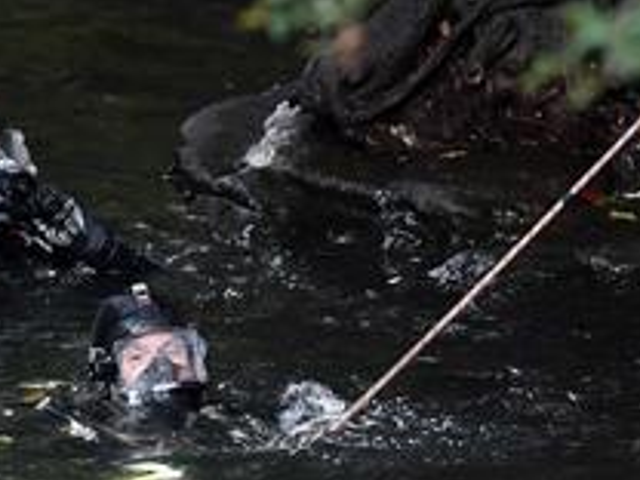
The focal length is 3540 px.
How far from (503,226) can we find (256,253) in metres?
0.89

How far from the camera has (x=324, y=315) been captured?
11.3 m

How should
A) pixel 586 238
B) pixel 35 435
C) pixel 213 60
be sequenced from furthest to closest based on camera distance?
pixel 213 60 → pixel 586 238 → pixel 35 435

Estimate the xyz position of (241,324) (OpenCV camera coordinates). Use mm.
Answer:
(-247, 266, 11156)

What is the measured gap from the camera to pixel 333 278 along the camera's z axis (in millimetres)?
11757

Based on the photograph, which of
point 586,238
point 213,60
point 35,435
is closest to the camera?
point 35,435

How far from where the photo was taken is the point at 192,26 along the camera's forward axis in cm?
1559

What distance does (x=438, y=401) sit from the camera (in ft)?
33.8

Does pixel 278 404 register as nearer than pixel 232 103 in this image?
Yes

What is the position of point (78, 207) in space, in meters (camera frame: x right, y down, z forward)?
(-0.78, -0.10, 11.40)

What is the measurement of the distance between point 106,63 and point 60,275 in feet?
11.2

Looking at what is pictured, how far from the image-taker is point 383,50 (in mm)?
13376

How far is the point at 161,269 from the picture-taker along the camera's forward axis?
1175 centimetres

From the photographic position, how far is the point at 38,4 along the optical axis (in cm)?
1582

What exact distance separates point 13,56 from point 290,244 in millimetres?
2941

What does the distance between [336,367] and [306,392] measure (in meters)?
0.47

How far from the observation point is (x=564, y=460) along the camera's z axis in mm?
9803

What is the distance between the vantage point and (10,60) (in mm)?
14694

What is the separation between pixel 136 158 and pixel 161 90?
46.2 inches

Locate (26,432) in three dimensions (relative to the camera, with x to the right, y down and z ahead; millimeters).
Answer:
(-824, 539, 9932)

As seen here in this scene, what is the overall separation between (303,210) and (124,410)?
2.81 metres

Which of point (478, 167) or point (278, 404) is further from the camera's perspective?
point (478, 167)
